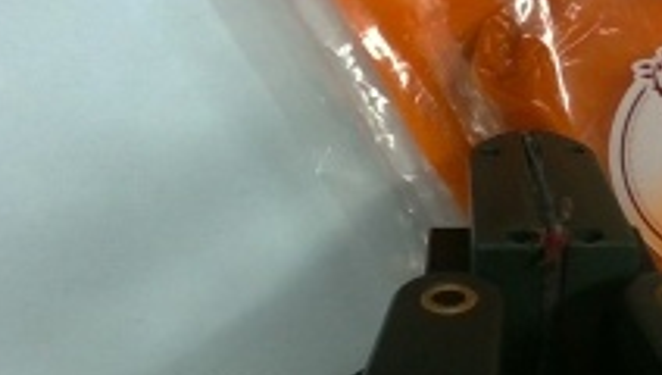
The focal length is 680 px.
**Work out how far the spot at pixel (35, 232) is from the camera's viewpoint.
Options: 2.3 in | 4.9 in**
4.9 in

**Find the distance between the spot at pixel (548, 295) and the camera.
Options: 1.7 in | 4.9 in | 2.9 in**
2.9 in

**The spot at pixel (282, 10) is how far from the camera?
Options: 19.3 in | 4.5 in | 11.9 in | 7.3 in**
4.5 in

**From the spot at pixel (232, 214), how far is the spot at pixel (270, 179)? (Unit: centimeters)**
0.9 cm

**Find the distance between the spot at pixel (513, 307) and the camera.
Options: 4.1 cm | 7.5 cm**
7.5 cm

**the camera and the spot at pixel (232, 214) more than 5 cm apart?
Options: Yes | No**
Yes

